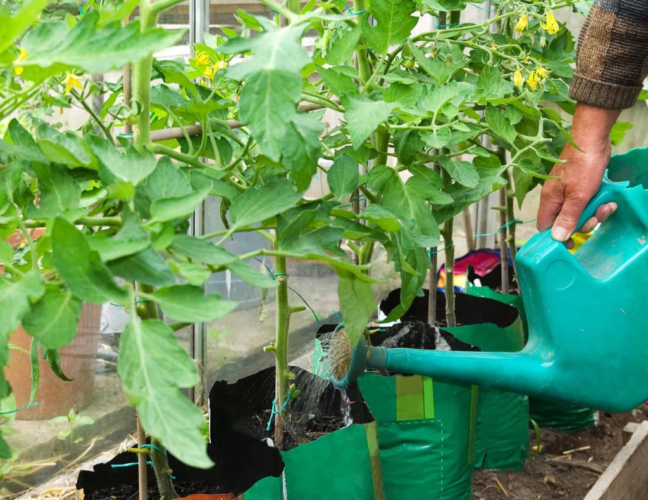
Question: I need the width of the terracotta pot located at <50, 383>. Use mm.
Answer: 265 millimeters

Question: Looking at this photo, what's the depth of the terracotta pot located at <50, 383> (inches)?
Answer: 78.2 inches

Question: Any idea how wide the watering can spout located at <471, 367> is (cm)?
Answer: 4.6 centimeters

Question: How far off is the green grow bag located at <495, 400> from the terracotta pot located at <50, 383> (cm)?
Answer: 83.5 centimeters

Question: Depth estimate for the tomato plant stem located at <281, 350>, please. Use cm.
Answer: 147.1 centimeters

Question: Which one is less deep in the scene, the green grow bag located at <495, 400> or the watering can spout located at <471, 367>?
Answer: The watering can spout

